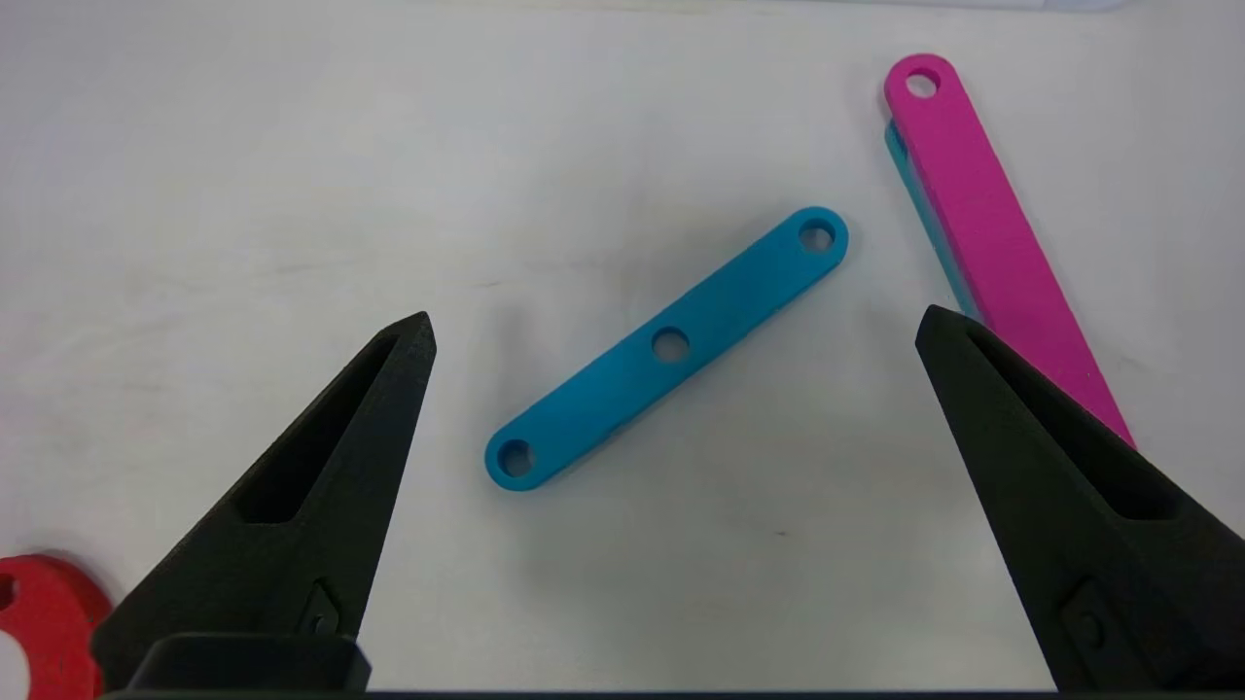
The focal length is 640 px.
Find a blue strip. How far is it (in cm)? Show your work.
Location: (616, 387)
Endpoints: (493, 478), (842, 222)
Size in pixels = sqrt((842 - 493)**2 + (478 - 222)**2) = 433 px
Physical size ~ 11.6 cm
Distance = focal length * physical size / size in pixels = 640 * 11.6 / 433 = 17.1 cm
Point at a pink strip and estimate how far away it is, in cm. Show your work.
Location: (1009, 278)
Endpoints: (965, 278), (1038, 243)
Size in pixels = sqrt((1038 - 965)**2 + (278 - 243)**2) = 81 px
Physical size ~ 2.1 cm
Distance = focal length * physical size / size in pixels = 640 * 2.1 / 81 = 16.6 cm
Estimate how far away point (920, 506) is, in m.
0.162
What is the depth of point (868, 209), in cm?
18.1
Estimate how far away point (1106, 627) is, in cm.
7.7
